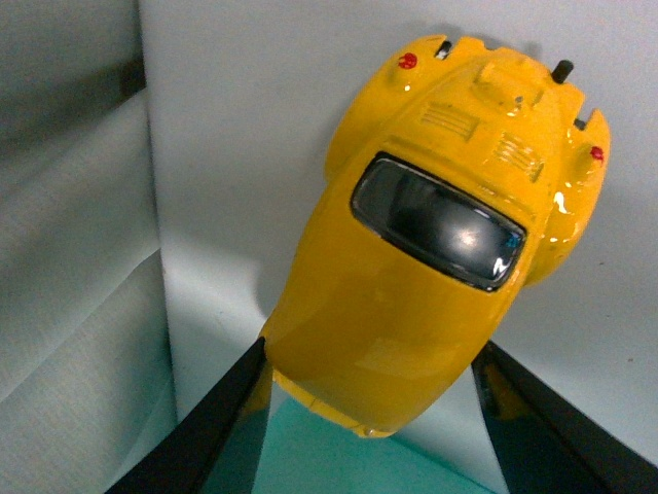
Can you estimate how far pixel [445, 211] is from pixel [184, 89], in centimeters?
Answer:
8.3 centimeters
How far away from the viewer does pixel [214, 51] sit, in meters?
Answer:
0.101 meters
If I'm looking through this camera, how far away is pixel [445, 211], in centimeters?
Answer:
6.2 centimeters
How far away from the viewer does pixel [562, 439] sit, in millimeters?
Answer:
67 millimeters
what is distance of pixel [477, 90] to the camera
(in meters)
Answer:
0.065 meters
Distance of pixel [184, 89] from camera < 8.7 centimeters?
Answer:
no
